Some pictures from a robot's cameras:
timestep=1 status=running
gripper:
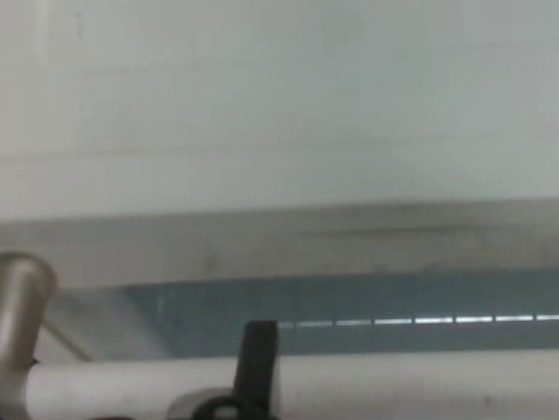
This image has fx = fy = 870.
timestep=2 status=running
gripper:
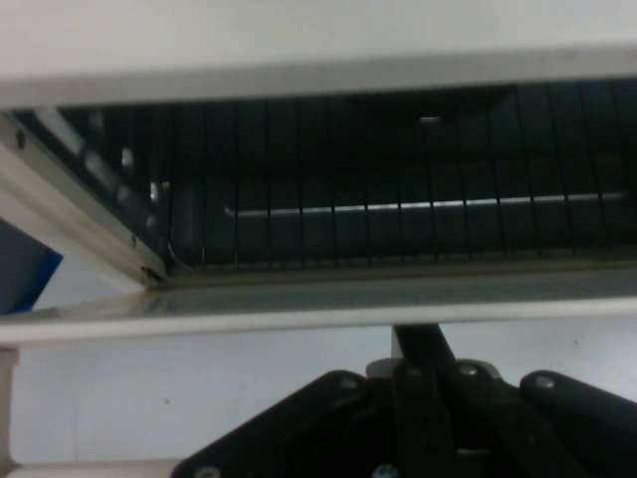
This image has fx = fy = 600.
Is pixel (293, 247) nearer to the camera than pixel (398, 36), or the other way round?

pixel (398, 36)

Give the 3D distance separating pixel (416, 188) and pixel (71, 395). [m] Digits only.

0.288

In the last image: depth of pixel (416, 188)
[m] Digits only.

0.422

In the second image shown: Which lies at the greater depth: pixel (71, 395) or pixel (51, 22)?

pixel (71, 395)

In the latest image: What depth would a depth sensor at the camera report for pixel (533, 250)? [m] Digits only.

0.405

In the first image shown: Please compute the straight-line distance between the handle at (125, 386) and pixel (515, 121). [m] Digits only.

0.135

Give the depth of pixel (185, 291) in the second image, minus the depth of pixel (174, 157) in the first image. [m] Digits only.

0.121

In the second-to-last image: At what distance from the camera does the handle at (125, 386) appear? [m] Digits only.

0.249

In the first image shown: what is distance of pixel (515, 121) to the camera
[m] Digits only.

0.252

